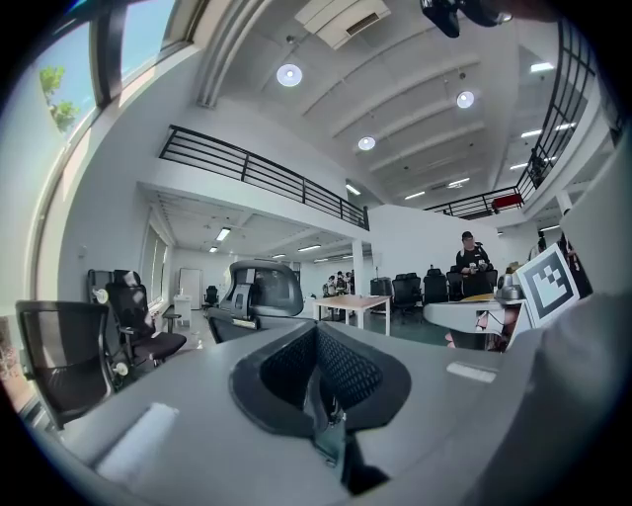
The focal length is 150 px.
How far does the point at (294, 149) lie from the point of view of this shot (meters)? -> 3.53 m
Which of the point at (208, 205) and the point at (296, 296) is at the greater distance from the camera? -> the point at (208, 205)
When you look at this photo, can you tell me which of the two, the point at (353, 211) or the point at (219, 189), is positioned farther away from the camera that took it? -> the point at (353, 211)
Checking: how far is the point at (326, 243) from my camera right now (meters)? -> 5.99 m
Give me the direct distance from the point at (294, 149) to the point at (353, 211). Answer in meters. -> 2.75 m
